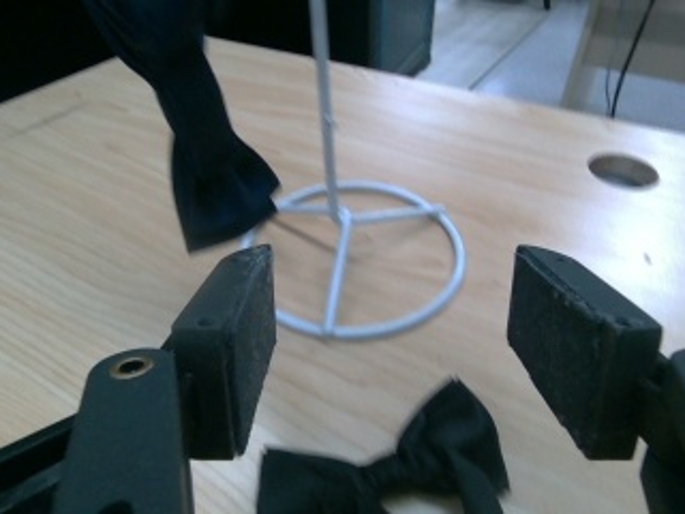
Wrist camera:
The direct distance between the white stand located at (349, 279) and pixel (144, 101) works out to 0.32 m.
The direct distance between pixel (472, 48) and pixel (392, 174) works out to 2.34 m.
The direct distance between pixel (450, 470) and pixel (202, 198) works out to 0.15 m.
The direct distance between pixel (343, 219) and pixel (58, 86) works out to 0.41 m.
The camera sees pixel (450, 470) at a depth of 0.17 m.
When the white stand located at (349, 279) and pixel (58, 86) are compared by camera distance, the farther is pixel (58, 86).
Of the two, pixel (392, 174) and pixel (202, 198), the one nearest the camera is pixel (202, 198).
